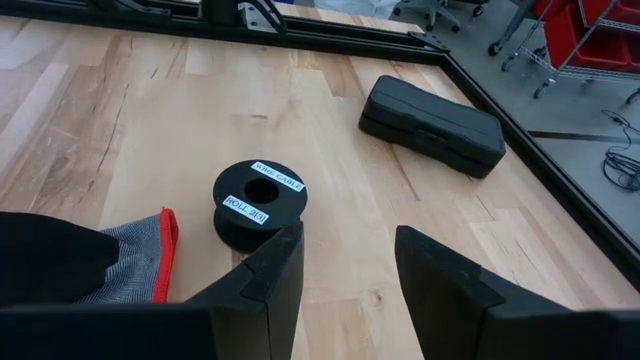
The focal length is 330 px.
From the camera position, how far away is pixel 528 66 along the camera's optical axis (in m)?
2.858

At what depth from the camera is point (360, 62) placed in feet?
1.632

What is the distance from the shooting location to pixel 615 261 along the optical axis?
0.312m

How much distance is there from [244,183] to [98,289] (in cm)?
10.8

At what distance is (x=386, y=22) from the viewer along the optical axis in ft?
2.079

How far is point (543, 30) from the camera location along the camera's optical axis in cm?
264.3

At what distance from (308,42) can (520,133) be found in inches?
12.54

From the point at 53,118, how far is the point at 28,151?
4.4cm

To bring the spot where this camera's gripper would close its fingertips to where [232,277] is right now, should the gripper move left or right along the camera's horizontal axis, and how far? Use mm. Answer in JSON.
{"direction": "left", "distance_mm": 29}

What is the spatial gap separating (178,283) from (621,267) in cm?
39.4

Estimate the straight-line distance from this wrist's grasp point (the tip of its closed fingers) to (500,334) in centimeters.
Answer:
5.8

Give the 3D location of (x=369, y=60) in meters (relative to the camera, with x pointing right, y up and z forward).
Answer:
(0.076, 0.192, 0.510)

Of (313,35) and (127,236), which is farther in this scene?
(313,35)

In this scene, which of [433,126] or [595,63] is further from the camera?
[595,63]

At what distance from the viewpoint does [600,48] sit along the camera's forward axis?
95.56 inches

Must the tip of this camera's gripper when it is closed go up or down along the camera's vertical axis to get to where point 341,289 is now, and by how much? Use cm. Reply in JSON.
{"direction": "down", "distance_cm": 5.9}

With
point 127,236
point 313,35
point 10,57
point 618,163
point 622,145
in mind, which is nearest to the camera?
point 127,236

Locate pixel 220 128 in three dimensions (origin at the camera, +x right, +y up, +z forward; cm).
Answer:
(-10.1, 5.3, 32.4)

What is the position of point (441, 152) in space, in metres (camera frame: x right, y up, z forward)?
(0.132, 0.032, 0.354)

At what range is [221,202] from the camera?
22.1 cm

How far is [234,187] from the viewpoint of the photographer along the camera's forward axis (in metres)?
0.232

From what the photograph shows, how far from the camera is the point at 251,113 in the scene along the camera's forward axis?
1.155ft

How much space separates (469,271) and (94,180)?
0.908ft

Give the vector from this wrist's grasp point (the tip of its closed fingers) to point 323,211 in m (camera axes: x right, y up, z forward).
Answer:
(-0.009, -0.007, 0.170)

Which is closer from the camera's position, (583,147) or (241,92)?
(241,92)

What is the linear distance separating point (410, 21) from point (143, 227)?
3.381m

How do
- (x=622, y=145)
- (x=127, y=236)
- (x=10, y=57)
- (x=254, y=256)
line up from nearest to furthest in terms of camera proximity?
(x=254, y=256), (x=127, y=236), (x=10, y=57), (x=622, y=145)
